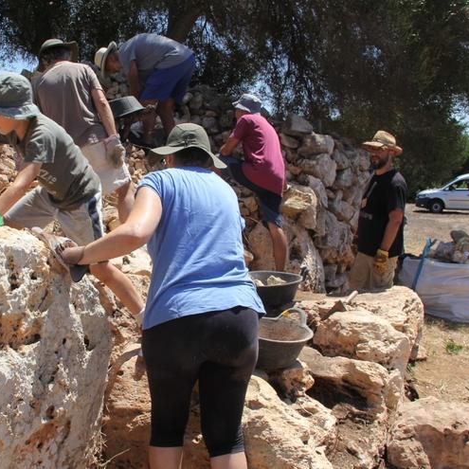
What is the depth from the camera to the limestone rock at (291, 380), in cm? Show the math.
Edge pixels: (275, 389), (310, 372)
Real size parallel to the image plane: about 22.1 cm
Apparent size = sqrt((310 - 275)^2 + (389 - 372)^2) = 39 px
Focal length: about 640 px
Depth = focal length * real size / apparent size = 640 * 22.1 / 39 = 362.7 cm
